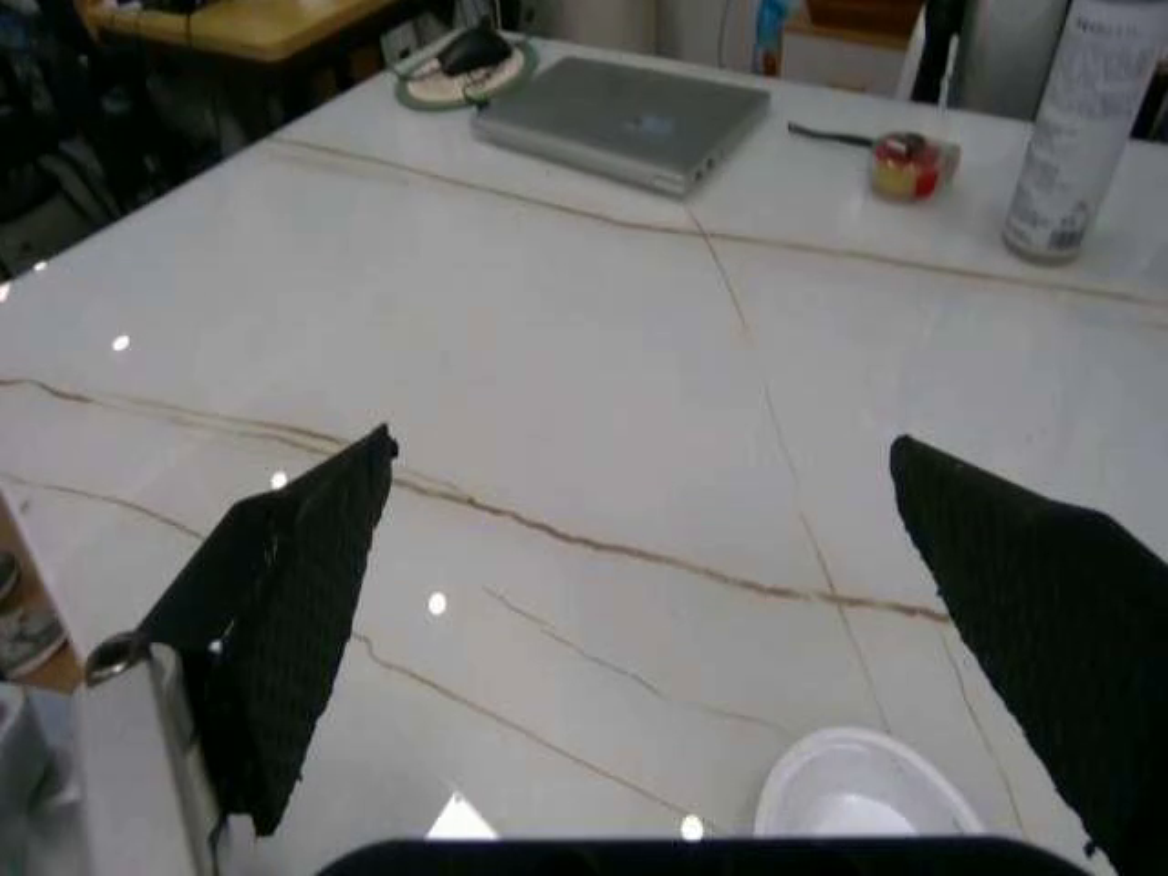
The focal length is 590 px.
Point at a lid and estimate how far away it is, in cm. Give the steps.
Position in the image: (858, 794)
Edges: (765, 782), (949, 782)
Apparent size = 949 - 765 = 184 px
Physical size ≈ 7.8 cm
Depth = focal length · physical size / apparent size = 590 · 7.8 / 184 = 25.0 cm
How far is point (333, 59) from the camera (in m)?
1.321
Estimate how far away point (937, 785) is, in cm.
25.0
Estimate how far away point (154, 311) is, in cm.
57.8
